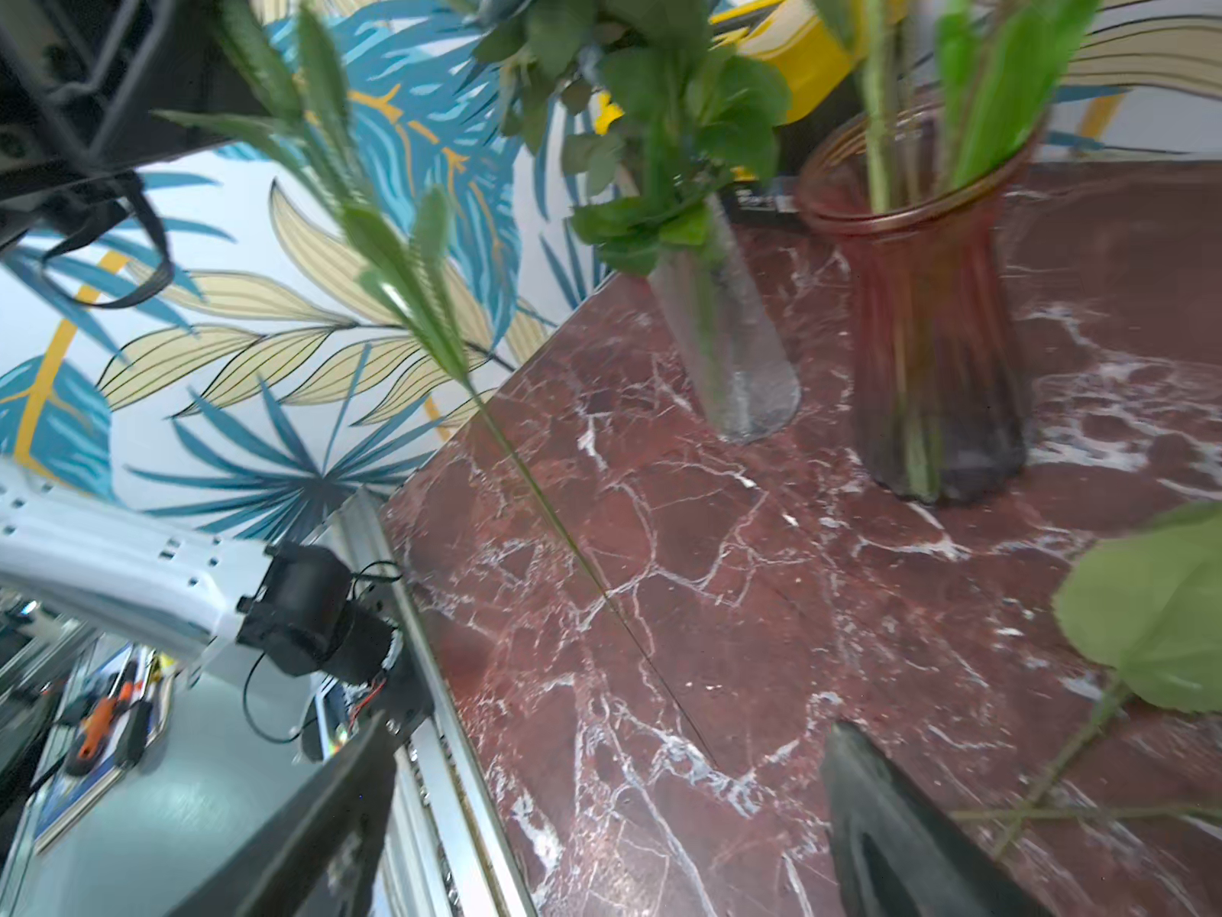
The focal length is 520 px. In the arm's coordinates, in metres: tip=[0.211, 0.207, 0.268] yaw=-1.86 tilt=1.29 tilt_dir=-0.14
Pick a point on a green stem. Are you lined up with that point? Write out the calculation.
Green stem: at (1116, 692)
Where the gripper would land if it went straight down: (836, 915)
Gap right in the picture ≈ 0.158 m
Gap up in the picture ≈ 0.073 m
Picture right, in the arm's axes = (cos(yaw), sin(yaw)) = (cos(-1.86), sin(-1.86)) = (-0.285, -0.958)
Picture up, in the arm's axes = (-sin(yaw), cos(yaw)) = (0.958, -0.285)
Move = gap right × picture right + gap up × picture up = 0.158 × (-0.285, -0.958) + 0.073 × (0.958, -0.285) = (0.025, -0.172) m
Goal = tip + move = (0.211, 0.207) + (0.025, -0.172) = (0.236, 0.035) m
Distance to move = √(0.025² + (-0.172)²) = 0.174 m
Lined up (within 0.02 m)? 0.174 ≥ 0.02, so no
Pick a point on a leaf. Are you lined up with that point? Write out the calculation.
Leaf: at (1173, 600)
Where the gripper would land if it went straight down: (836, 915)
Gap right in the picture ≈ 0.182 m
Gap up in the picture ≈ 0.091 m
Picture right, in the arm's axes = (cos(yaw), sin(yaw)) = (cos(-1.86), sin(-1.86)) = (-0.285, -0.958)
Picture up, in the arm's axes = (-sin(yaw), cos(yaw)) = (0.958, -0.285)
Move = gap right × picture right + gap up × picture up = 0.182 × (-0.285, -0.958) + 0.091 × (0.958, -0.285) = (0.035, -0.200) m
Goal = tip + move = (0.211, 0.207) + (0.035, -0.200) = (0.246, 0.007) m
Distance to move = √(0.035² + (-0.200)²) = 0.203 m
Lined up (within 0.02 m)? 0.203 ≥ 0.02, so no
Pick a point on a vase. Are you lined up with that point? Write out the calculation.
Vase: at (740, 371)
Where the gripper would land if it went straight down: (836, 915)
Gap right in the picture ≈ 0.030 m, after correcting for the viewing angle (in raw pixels, the point is left of the landing spot)
Gap up in the picture ≈ 0.308 m
Picture right, in the arm's axes = (cos(yaw), sin(yaw)) = (cos(-1.86), sin(-1.86)) = (-0.285, -0.958)
Picture up, in the arm's axes = (-sin(yaw), cos(yaw)) = (0.958, -0.285)
Move = gap right × picture right + gap up × picture up = 0.030 × (-0.285, -0.958) + 0.308 × (0.958, -0.285) = (0.287, -0.117) m
Goal = tip + move = (0.211, 0.207) + (0.287, -0.117) = (0.498, 0.090) m
Distance to move = √(0.287² + (-0.117)²) = 0.310 m
Lined up (within 0.02 m)? 0.310 ≥ 0.02, so no
